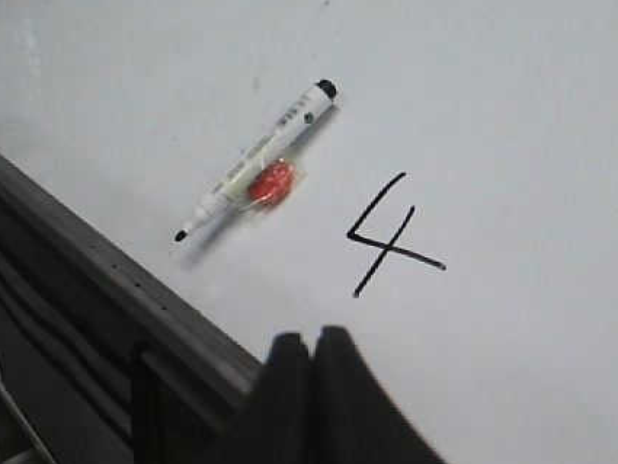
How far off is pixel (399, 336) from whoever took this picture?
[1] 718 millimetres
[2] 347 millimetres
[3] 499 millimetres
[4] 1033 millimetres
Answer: [2]
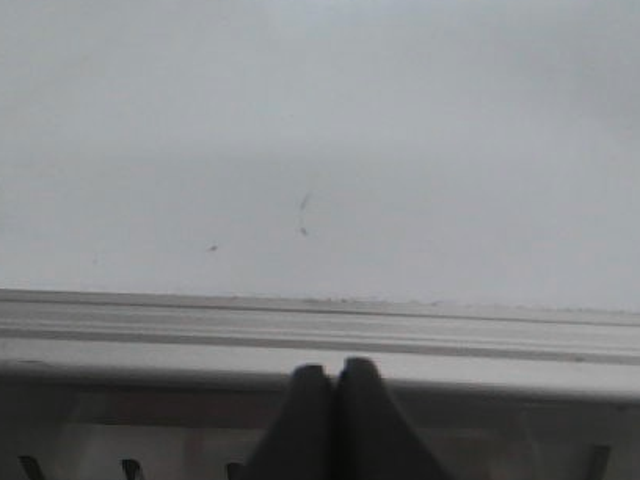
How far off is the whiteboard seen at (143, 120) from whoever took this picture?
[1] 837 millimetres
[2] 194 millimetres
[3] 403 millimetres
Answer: [2]
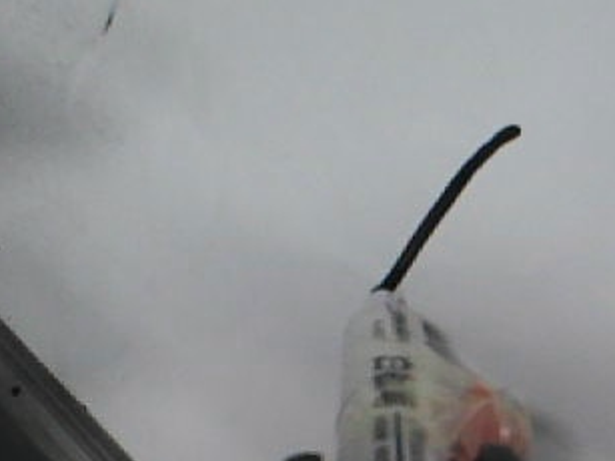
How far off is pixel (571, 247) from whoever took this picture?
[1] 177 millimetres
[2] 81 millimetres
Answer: [1]
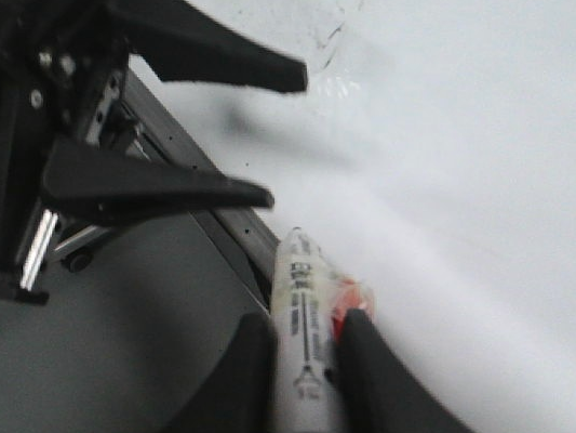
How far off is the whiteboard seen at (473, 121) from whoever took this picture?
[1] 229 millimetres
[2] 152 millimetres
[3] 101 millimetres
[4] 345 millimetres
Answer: [1]
